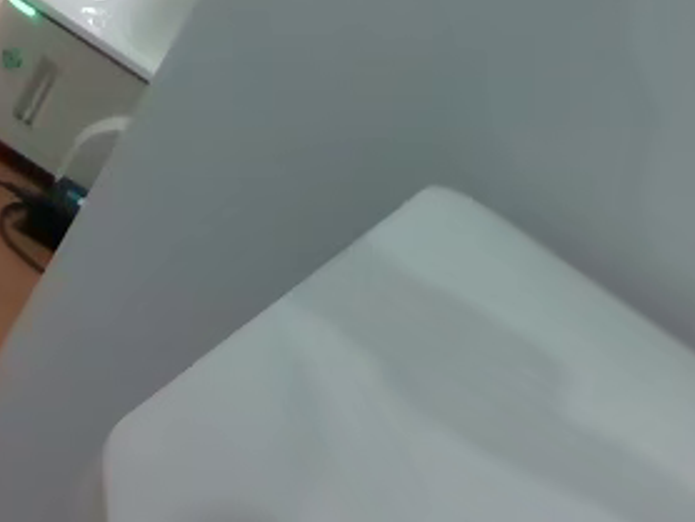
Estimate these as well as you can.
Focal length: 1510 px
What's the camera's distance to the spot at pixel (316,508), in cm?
45.1 cm
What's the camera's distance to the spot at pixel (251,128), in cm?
83.2 cm
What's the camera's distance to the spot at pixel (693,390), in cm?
70.9 cm
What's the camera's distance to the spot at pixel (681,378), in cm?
71.7 cm
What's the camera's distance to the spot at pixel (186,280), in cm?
87.1 cm
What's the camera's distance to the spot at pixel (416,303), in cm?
61.9 cm
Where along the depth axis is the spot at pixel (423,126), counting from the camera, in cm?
79.6 cm
